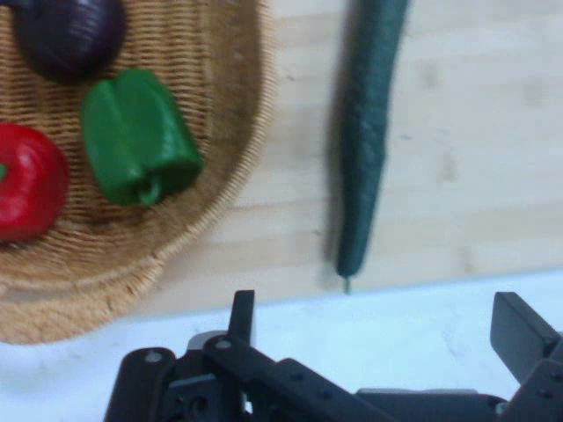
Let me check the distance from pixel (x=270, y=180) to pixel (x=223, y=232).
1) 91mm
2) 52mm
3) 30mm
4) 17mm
2
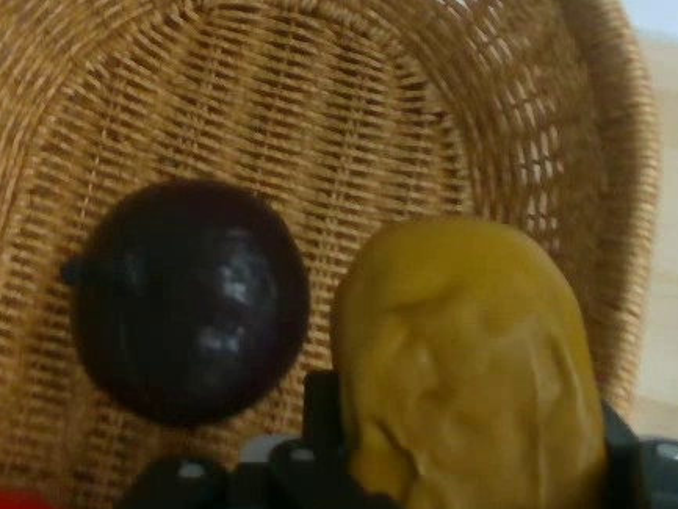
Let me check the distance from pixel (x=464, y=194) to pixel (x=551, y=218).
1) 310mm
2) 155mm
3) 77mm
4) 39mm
4
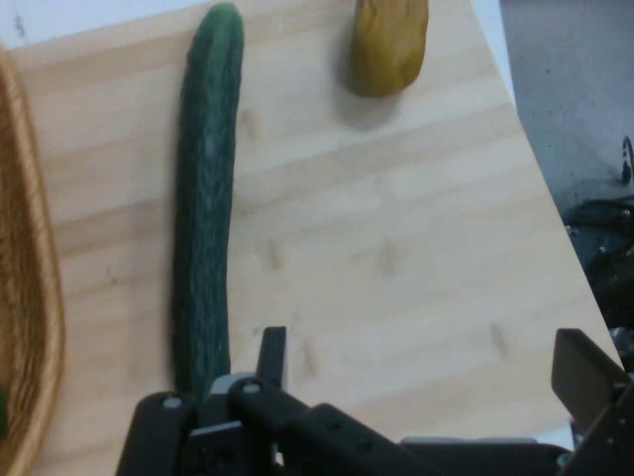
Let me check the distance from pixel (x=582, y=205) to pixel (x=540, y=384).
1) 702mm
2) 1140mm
1
